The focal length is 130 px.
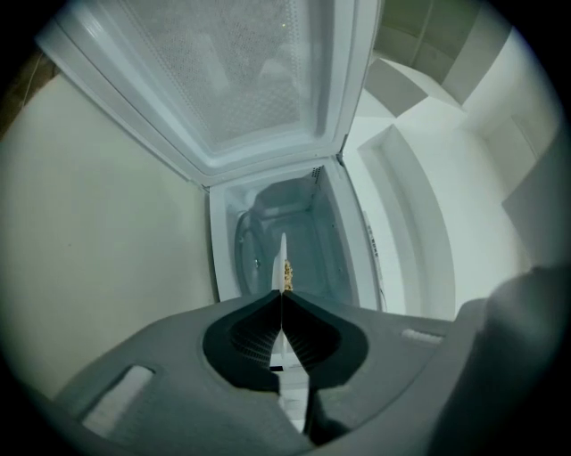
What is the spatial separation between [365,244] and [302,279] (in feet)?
0.968

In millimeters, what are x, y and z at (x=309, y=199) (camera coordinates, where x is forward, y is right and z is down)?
(375, 70, -76)

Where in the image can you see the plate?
[282,253]

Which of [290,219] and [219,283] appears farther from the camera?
[290,219]

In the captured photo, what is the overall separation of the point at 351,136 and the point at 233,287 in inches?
27.94

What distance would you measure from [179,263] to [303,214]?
384 mm

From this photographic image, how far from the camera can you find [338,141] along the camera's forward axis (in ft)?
0.547

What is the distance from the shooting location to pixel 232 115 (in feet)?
0.381

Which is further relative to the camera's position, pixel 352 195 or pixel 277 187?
pixel 277 187

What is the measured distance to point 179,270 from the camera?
0.143 meters

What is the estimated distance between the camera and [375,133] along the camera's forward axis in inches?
19.32

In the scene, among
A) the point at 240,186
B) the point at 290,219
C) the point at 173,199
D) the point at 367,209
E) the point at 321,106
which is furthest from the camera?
the point at 367,209

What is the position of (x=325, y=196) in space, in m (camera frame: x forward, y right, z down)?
(0.253, 0.079, -0.059)

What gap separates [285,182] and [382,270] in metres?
0.526

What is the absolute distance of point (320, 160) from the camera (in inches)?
8.12

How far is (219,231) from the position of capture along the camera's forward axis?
0.201m

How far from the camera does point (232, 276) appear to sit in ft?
0.622

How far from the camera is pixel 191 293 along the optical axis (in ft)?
0.490
